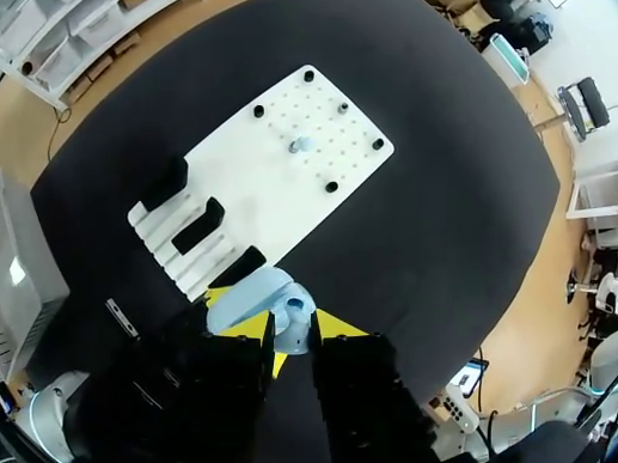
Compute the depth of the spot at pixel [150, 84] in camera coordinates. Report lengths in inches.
10.0

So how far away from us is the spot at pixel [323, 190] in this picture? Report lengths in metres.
0.274

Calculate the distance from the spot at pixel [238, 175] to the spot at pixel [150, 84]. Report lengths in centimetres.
20.0

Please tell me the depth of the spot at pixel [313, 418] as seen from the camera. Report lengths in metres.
0.271

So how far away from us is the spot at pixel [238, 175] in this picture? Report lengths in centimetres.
26.1

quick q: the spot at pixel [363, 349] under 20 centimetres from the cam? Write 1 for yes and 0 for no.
1

